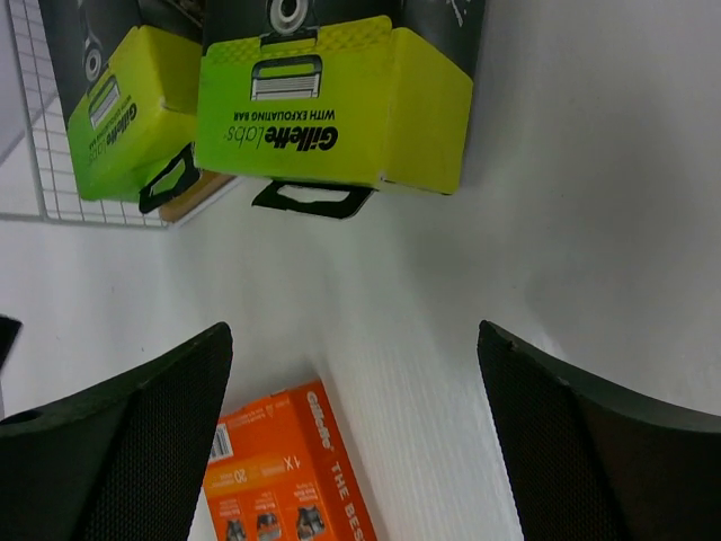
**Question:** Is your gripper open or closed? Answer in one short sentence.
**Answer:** The gripper is open.

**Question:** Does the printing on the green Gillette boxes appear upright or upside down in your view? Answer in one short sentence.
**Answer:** The printing appears upside down.

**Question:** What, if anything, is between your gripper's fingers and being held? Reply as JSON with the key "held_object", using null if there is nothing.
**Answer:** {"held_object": null}

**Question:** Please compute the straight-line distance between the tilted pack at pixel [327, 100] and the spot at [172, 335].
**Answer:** 23.6 cm

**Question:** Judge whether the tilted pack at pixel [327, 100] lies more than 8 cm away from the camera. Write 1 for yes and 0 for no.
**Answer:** 1

